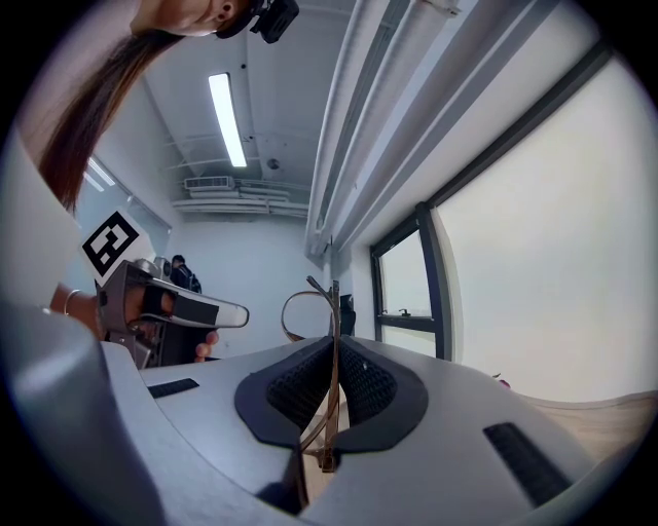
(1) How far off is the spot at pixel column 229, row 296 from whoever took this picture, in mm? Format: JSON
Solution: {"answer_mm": 2424}
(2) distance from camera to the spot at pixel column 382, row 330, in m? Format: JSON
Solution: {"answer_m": 1.651}
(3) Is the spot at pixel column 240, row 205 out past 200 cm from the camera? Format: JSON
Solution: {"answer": true}
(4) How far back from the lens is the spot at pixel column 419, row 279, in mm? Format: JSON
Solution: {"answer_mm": 1170}
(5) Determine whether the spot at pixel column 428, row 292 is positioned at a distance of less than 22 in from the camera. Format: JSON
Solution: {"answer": false}
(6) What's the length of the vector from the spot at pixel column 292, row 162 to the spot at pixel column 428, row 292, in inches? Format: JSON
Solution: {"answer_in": 106.0}
